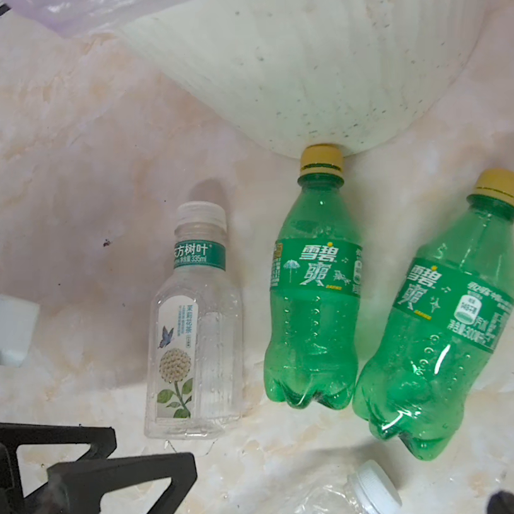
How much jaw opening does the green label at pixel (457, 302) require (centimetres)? 3.1 centimetres
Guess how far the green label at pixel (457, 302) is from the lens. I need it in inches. 8.9 inches
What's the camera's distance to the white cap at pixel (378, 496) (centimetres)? 26.2 centimetres
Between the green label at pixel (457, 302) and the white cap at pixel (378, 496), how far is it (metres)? 0.124 metres
